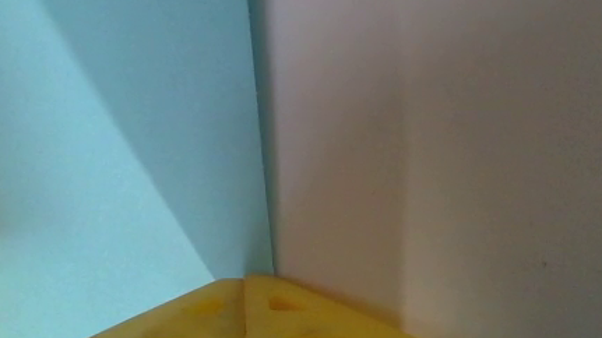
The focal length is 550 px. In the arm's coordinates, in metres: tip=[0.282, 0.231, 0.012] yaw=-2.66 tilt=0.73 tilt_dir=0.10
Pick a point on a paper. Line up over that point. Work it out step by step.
Paper: pixel (78, 43)
Spot straight below the gripper: (251, 302)
Gap right in the picture ≈ -0.039 m
Gap up in the picture ≈ 0.043 m
Picture right, in the arm's axes = (cos(yaw), sin(yaw)) = (cos(-2.66), sin(-2.66)) = (-0.886, -0.463)
Picture up, in the arm's axes = (-sin(yaw), cos(yaw)) = (0.463, -0.886)
Move = gap right × picture right + gap up × picture up = -0.039 × (-0.886, -0.463) + 0.043 × (0.463, -0.886) = (0.054, -0.020) m
Goal = tip + move = (0.282, 0.231) + (0.054, -0.020) = (0.336, 0.211) m
Length of the move = √(0.054² + (-0.020)²) = 0.058 m
Lined up already (within 0.02 m)? 0.058 ≥ 0.02, so no
